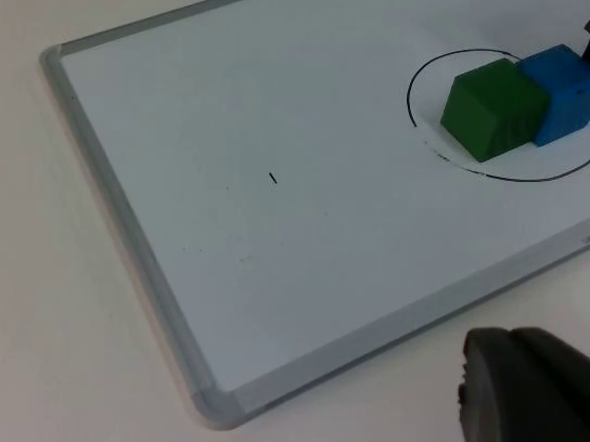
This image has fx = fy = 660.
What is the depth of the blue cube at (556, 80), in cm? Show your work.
Real span ≈ 6.6 cm
Edges: (550, 49), (568, 133)
Apparent span = √((568 - 550)² + (133 - 49)²) = 86 px
Distance = focal length · real span / apparent span = 660 · 6.6 / 86 = 50.7 cm
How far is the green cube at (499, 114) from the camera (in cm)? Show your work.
Real span ≈ 7.6 cm
Edges: (459, 74), (528, 142)
Apparent span = √((528 - 459)² + (142 - 74)²) = 97 px
Distance = focal length · real span / apparent span = 660 · 7.6 / 97 = 51.7 cm
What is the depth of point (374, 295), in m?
0.44
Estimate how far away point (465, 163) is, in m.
0.51
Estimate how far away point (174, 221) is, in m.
0.48
